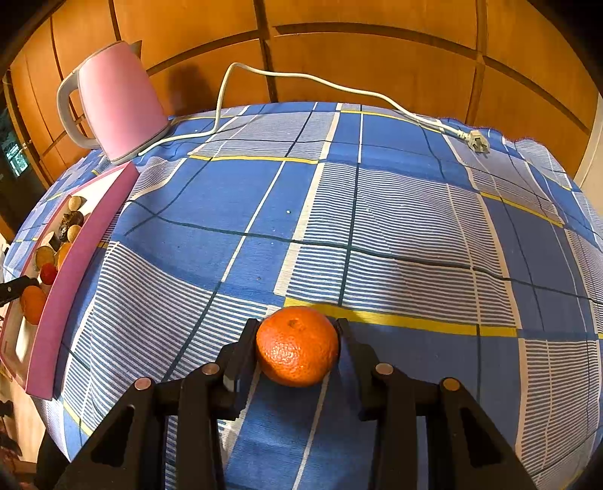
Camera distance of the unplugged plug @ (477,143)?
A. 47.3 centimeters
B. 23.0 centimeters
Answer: B
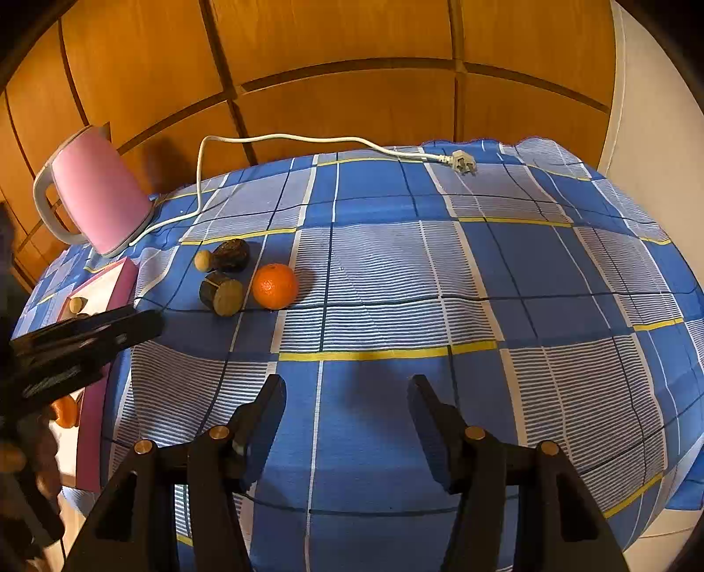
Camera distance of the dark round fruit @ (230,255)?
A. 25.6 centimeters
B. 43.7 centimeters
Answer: A
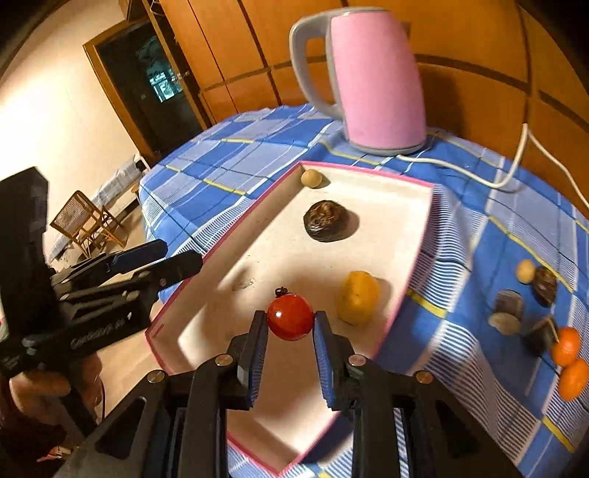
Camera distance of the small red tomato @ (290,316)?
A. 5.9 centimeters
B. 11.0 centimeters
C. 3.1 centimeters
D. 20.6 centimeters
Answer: B
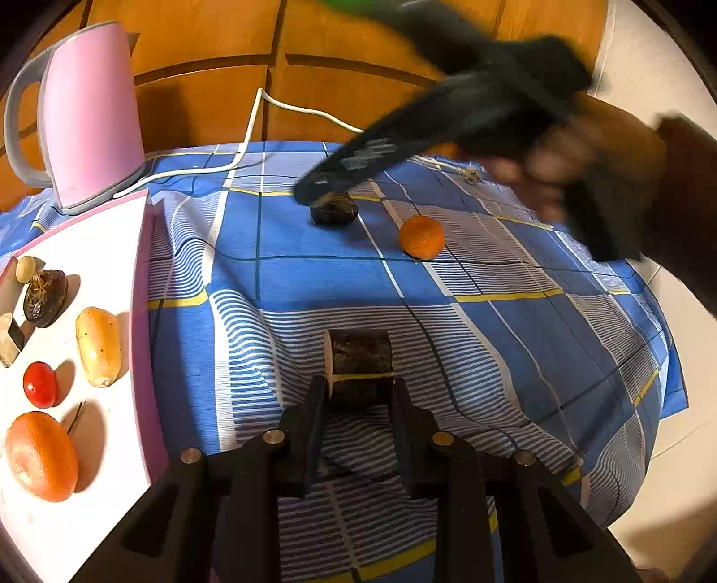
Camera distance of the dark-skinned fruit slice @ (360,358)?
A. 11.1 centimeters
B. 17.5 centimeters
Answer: A
